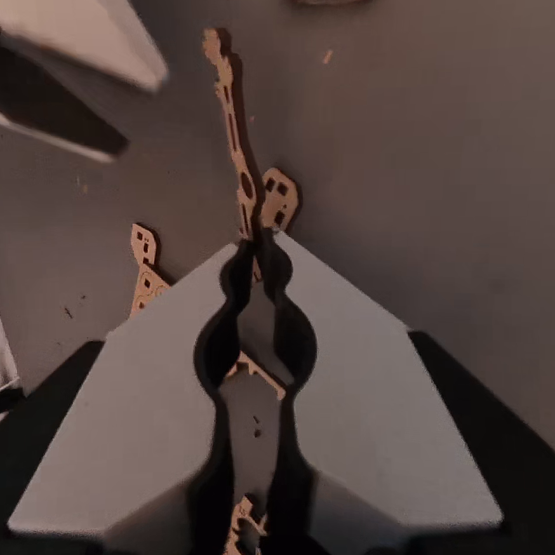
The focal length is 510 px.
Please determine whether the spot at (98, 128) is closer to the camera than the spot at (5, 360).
Yes.
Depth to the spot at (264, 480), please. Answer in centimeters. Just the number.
19.1
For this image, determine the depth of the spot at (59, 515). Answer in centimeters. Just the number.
6.4
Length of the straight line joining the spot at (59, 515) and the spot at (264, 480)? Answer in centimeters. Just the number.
13.7
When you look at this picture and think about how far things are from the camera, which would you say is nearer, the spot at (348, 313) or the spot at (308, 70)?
spot at (348, 313)
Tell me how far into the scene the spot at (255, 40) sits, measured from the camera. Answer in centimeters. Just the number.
17.4
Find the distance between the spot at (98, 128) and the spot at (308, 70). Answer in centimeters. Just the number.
7.7
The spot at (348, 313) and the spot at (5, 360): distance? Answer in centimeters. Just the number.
36.1
